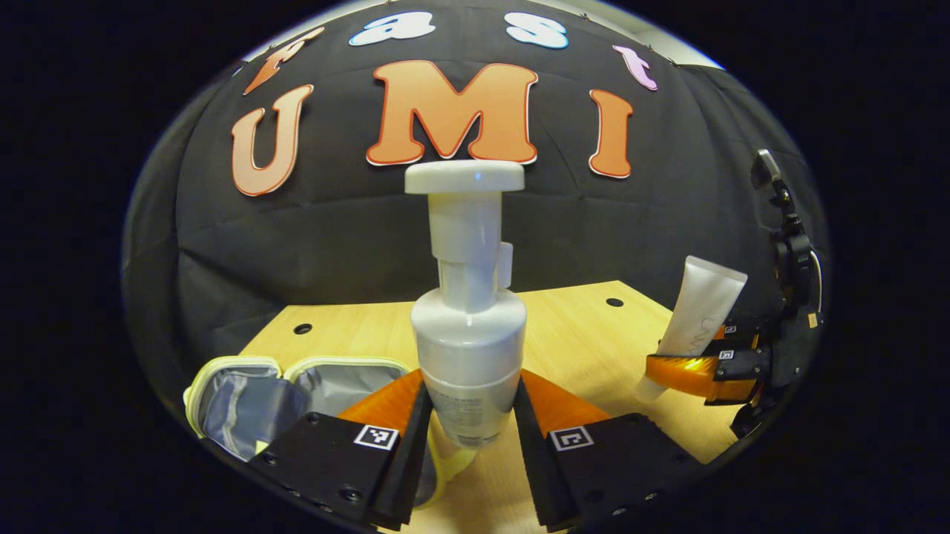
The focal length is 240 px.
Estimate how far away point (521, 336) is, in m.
0.088
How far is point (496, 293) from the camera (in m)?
0.092
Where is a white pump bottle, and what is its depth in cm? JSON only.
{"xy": [467, 326], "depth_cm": 8.3}
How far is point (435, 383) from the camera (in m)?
0.094
